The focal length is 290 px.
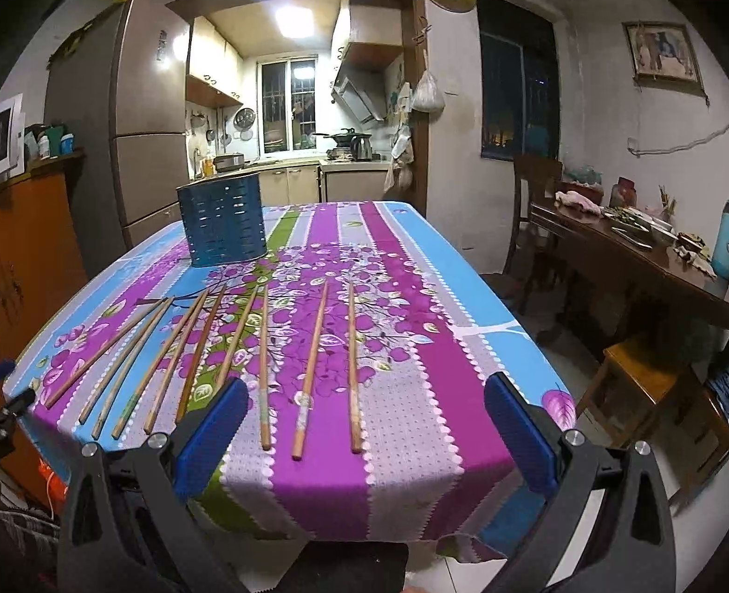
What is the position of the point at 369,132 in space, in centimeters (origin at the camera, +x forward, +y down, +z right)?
(261.2, -170.4, 4.7)

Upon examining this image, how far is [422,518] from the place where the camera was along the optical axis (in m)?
0.171

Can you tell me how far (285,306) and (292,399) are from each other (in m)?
0.140

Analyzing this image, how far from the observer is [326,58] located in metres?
2.653

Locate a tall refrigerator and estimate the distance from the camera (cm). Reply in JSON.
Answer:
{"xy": [147, 147], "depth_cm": 79.5}

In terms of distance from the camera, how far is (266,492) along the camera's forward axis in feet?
0.468

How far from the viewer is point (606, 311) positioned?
3.579 ft

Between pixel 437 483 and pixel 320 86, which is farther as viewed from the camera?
pixel 320 86

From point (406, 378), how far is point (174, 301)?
0.327 metres

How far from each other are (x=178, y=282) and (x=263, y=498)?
36.8 centimetres

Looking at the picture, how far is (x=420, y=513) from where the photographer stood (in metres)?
0.166

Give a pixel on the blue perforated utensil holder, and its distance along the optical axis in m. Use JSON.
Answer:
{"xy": [224, 226], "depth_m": 0.409}

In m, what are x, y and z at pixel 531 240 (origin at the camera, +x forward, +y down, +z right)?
(1.714, -0.394, 1.163)

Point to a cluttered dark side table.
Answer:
[644, 245]

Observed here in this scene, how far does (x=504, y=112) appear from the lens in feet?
4.701

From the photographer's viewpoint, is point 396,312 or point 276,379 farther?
point 396,312

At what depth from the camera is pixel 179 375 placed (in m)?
0.220

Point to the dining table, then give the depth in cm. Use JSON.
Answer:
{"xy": [458, 319], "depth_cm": 29.8}

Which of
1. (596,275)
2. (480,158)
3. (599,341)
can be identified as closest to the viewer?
(596,275)

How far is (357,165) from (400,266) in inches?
59.74

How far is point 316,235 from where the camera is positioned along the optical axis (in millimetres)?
547
